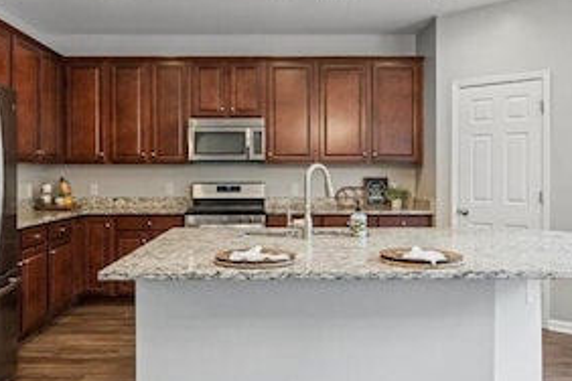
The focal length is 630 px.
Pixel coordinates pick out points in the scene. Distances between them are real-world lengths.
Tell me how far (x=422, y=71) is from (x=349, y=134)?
90cm

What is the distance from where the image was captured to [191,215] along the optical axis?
19.0 ft

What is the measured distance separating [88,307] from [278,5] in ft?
10.3

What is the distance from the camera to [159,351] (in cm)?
261

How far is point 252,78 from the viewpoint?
593cm

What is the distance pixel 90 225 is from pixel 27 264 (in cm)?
114

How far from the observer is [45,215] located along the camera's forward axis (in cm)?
531

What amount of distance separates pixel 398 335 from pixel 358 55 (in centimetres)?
395

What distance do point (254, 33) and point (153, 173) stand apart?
66.7 inches

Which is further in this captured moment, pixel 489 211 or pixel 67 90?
pixel 67 90

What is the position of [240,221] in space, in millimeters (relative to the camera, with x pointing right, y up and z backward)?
(-393, -279, -5779)

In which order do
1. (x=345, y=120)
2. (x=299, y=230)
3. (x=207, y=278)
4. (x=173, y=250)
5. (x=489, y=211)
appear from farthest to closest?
1. (x=345, y=120)
2. (x=489, y=211)
3. (x=299, y=230)
4. (x=173, y=250)
5. (x=207, y=278)

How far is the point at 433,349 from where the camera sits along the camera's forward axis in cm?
253

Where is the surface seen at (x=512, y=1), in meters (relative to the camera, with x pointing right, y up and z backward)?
(1.77, 1.48, -4.73)

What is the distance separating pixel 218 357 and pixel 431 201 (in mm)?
3343

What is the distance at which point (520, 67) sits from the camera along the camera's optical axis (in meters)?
4.71

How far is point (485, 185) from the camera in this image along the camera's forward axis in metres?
4.97

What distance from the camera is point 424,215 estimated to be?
18.0ft

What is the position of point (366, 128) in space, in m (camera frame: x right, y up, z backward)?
(0.77, 0.58, -5.85)

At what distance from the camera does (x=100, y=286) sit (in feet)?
19.6

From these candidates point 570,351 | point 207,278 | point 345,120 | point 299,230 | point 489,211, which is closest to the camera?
point 207,278

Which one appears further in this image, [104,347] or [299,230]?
[104,347]

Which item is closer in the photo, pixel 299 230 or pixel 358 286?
pixel 358 286
